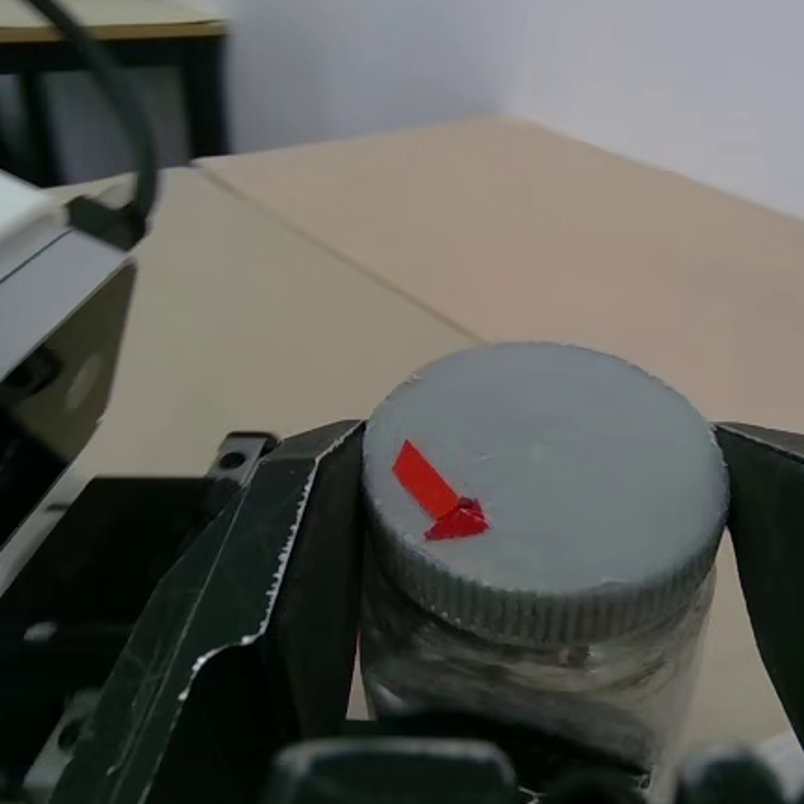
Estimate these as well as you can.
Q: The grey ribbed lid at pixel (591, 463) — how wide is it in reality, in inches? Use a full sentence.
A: In reality, the grey ribbed lid at pixel (591, 463) is 1.6 inches wide.
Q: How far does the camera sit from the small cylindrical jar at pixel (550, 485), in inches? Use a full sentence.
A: The camera's distance to the small cylindrical jar at pixel (550, 485) comes out to 3.3 inches.
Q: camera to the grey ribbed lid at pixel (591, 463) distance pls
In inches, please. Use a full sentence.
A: By my estimate, the grey ribbed lid at pixel (591, 463) is 3.5 inches from the camera.
